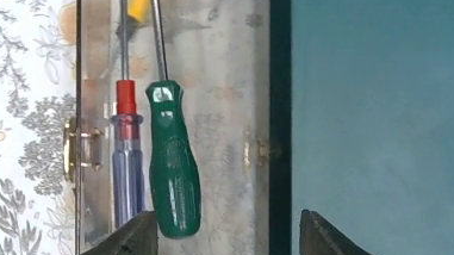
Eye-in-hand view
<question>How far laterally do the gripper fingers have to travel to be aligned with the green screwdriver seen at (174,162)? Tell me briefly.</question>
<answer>Estimate: 3.5 cm to the left.</answer>
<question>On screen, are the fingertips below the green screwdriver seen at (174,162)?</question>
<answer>Yes.</answer>
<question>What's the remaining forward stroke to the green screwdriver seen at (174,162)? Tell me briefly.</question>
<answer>Roughly 10.2 cm ahead of the tips.</answer>
